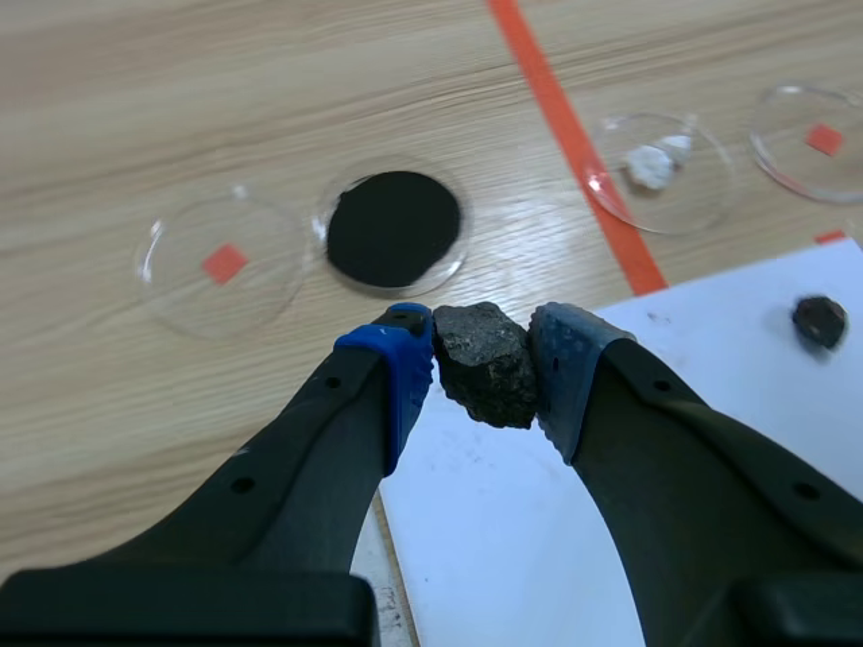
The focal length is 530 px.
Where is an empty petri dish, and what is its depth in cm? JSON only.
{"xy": [223, 264], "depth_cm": 30.0}
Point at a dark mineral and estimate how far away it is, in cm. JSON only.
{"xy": [486, 374], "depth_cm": 13.6}
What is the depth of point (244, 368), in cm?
27.5
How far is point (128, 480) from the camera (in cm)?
25.1
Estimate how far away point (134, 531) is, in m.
0.242
